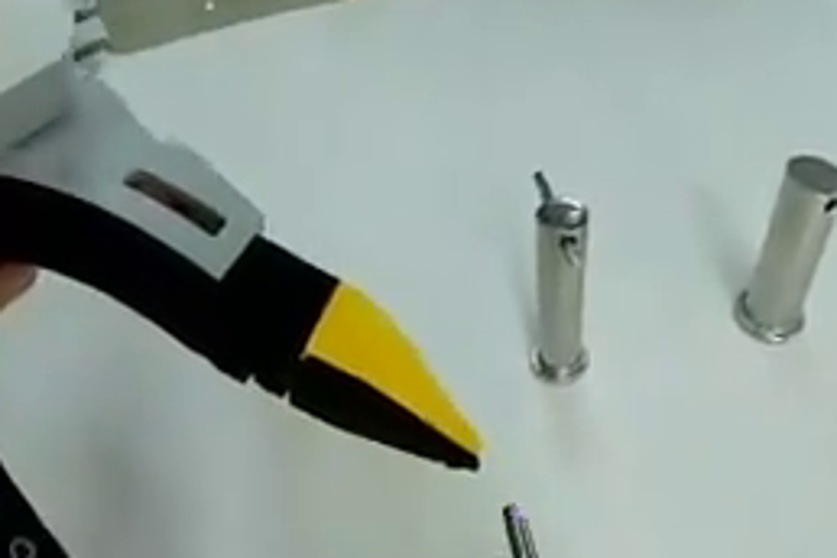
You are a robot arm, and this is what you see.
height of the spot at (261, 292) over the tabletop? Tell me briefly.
It's 7.8 centimeters up.
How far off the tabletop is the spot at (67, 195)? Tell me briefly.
Its height is 10.5 centimeters.
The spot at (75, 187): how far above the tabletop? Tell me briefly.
It's 10.6 centimeters up.
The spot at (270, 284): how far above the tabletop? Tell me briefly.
Its height is 7.8 centimeters.
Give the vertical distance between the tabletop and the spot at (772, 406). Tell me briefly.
It's 0.0 centimeters up.
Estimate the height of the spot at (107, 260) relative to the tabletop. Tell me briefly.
It's 8.9 centimeters up.
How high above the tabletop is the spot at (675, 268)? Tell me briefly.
It's 0.0 centimeters up.
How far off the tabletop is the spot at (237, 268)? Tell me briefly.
It's 8.2 centimeters up.
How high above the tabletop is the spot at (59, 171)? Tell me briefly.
It's 10.9 centimeters up.
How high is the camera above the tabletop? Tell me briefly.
It's 17.5 centimeters up.
